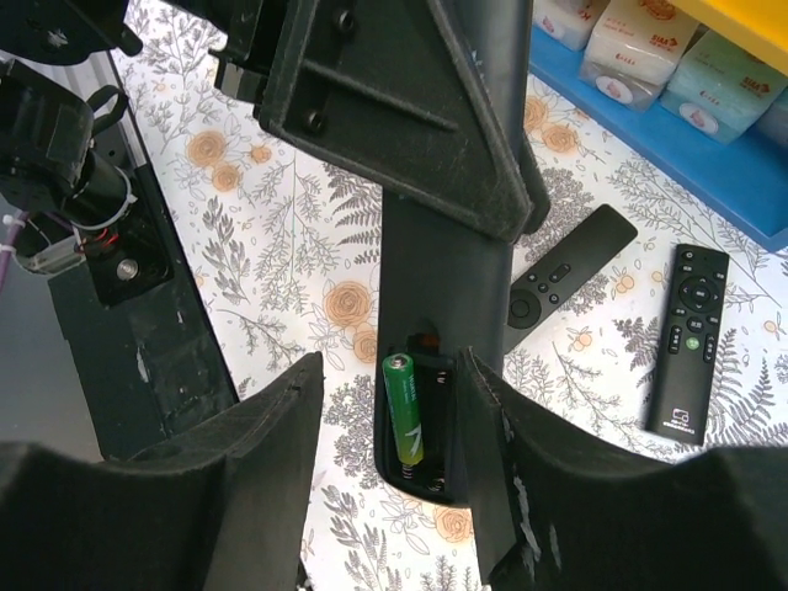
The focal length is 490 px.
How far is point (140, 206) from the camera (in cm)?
45.0
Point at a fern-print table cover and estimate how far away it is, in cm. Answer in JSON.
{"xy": [280, 228], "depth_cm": 43.4}
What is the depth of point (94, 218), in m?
0.423
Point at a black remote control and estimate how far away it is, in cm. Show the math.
Location: (691, 329)
Endpoints: (673, 438), (705, 249)
Size in pixels = √((705 - 673)² + (438 - 249)²) = 192 px
True size ≈ 14.9 cm
Distance = focal length · true size / size in pixels = 490 · 14.9 / 192 = 38.0 cm
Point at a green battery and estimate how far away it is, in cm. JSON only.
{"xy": [398, 366], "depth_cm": 16.1}
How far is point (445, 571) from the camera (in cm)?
34.5
